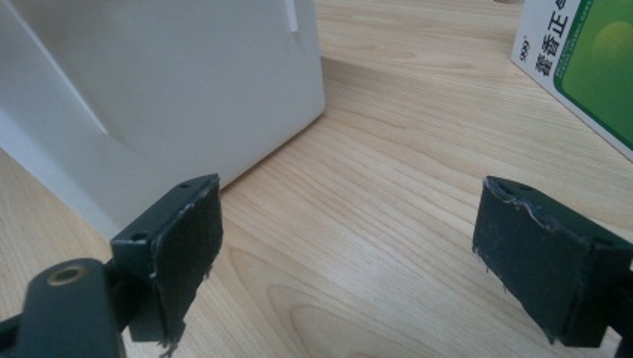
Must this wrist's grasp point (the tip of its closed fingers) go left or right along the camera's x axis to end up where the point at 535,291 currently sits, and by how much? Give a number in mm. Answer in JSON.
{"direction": "right", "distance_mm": 41}

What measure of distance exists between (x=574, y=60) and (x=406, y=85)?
100mm

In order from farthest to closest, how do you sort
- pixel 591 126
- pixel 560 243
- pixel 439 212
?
pixel 591 126
pixel 439 212
pixel 560 243

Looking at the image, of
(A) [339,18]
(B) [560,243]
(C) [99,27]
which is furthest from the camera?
(A) [339,18]

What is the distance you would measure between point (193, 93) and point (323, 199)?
82 millimetres

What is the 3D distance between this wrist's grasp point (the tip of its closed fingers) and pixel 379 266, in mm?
47

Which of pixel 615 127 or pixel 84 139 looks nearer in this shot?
pixel 84 139

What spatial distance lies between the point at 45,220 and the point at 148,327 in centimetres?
18.6

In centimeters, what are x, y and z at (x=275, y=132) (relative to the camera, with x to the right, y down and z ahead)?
(-2.4, -2.8, 19.6)

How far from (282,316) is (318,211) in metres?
0.06

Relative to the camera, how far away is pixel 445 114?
0.21m

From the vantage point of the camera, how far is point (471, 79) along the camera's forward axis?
0.24 meters

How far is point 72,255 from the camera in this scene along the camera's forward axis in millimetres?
173

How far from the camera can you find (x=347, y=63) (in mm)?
286

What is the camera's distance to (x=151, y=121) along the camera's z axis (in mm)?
137

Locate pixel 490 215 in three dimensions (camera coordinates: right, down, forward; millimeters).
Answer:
(47, 10, 87)

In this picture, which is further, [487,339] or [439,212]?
[439,212]

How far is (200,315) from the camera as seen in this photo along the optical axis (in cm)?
13.7

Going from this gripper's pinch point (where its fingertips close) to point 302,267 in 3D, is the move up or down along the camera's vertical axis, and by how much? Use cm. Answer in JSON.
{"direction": "down", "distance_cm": 3.4}

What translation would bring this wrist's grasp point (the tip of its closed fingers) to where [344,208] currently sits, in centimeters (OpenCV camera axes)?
(0.6, 0.9, 5.6)

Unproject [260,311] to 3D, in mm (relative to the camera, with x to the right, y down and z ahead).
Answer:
(-23, 55, 135)

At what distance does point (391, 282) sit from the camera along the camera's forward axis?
13.6 cm

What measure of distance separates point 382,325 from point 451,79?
0.19 meters

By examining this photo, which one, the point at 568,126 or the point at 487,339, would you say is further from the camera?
the point at 568,126

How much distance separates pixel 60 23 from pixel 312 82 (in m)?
0.13

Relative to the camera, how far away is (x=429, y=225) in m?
0.15

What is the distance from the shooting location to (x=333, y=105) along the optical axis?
0.24 meters
